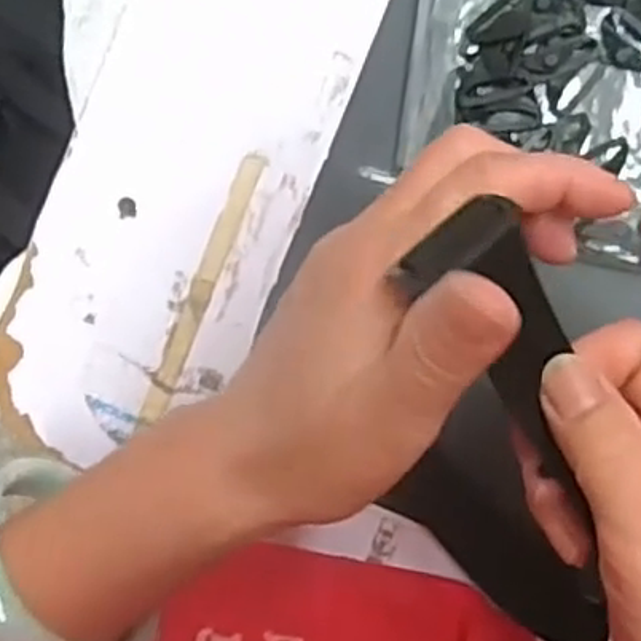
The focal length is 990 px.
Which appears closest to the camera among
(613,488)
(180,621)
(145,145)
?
(613,488)

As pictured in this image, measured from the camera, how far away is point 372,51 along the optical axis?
39.6 cm

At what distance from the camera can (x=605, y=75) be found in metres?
0.379

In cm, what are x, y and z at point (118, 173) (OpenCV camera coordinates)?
(-8.4, -6.2, 42.0)

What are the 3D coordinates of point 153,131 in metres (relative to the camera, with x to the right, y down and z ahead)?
(-0.069, -0.079, 0.415)

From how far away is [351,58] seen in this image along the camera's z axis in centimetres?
39.9

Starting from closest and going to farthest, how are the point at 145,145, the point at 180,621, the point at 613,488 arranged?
the point at 613,488
the point at 180,621
the point at 145,145

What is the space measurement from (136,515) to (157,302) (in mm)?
152

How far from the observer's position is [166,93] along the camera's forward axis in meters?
0.411

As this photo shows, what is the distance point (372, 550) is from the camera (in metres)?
0.420

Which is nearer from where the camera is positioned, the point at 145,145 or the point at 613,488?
the point at 613,488

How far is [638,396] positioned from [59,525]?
0.552 feet

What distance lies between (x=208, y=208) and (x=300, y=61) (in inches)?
2.83

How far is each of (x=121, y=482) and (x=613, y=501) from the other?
0.137 metres

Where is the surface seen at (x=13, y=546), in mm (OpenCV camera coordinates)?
(-86, 63, 292)

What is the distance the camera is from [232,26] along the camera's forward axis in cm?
40.5

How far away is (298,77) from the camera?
0.403 meters

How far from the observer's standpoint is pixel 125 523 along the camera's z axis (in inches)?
11.29

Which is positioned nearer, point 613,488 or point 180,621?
point 613,488

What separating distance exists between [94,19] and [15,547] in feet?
0.837

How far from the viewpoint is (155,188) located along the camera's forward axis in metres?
0.419

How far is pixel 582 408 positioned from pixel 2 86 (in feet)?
1.641
